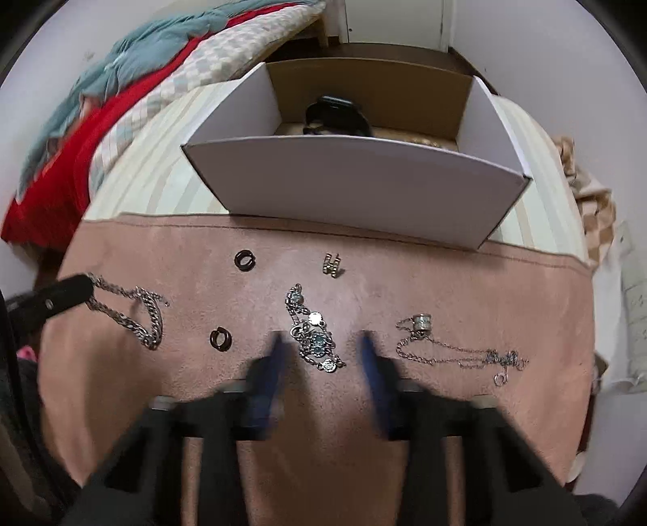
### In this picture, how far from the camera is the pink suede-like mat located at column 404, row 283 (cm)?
14.0 cm

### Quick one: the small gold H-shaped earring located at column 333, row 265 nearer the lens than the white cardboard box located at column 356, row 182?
No

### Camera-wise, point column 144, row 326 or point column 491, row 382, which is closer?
Point column 491, row 382

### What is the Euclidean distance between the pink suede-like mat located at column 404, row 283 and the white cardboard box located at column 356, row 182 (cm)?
6.4 cm

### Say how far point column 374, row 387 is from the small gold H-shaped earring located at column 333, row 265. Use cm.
8.1 cm

